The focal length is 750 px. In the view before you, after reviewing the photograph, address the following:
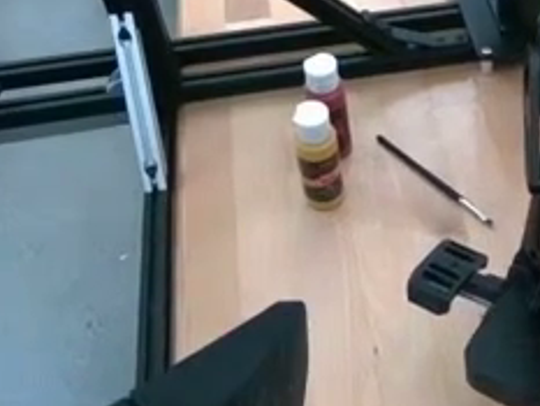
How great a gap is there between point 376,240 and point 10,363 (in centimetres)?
119.0

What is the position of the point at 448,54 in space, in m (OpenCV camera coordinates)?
(0.175, -0.146, 0.722)

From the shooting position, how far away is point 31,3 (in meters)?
2.37

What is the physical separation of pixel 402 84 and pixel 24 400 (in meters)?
1.12

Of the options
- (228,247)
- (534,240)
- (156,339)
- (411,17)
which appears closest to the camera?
(534,240)

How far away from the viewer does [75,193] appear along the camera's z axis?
187.3 cm

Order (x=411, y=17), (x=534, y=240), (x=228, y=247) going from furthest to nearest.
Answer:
(x=411, y=17) → (x=228, y=247) → (x=534, y=240)

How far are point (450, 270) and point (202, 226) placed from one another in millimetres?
246

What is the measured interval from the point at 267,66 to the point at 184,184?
149 millimetres

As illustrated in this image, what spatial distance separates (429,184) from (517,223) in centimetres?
8.5

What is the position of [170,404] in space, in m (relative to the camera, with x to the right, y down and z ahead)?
(-0.009, 0.019, 0.076)

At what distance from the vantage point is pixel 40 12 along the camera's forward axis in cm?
233.8

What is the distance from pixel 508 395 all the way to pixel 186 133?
0.43 metres

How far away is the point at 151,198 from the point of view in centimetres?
68.2

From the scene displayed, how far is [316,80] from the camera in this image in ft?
2.00

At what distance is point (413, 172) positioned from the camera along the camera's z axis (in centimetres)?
65.1

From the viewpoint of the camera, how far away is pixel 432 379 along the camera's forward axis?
528 millimetres

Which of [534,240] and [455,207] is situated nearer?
[534,240]

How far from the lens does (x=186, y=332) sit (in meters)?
0.59

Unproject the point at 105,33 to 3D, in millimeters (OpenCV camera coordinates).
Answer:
(-440, -470, 2222)

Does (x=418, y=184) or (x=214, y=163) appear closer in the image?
(x=418, y=184)

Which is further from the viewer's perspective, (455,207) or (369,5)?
(369,5)

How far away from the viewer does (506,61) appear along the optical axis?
71.2 cm
